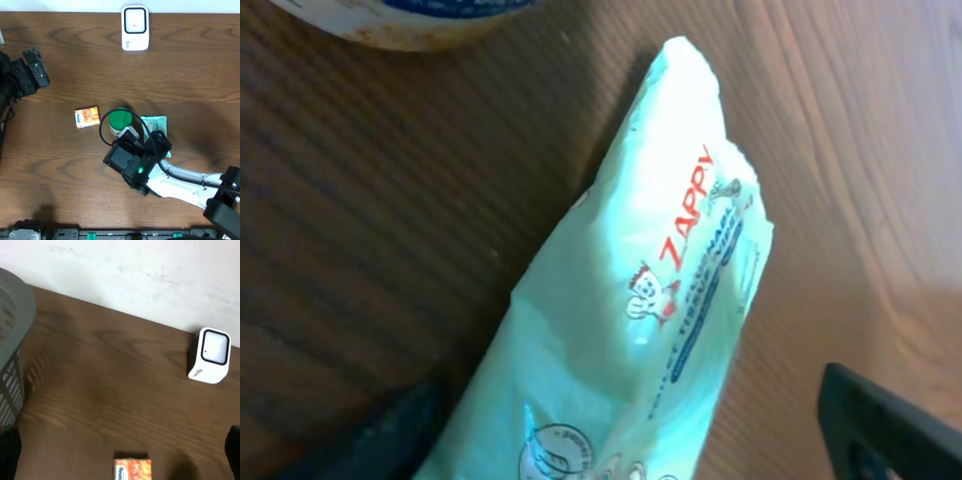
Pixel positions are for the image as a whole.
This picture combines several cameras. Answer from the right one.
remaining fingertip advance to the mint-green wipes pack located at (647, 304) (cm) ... 1.4
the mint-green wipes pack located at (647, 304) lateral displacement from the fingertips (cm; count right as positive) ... 0.7
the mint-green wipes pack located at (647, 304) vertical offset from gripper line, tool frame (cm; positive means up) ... 1.8
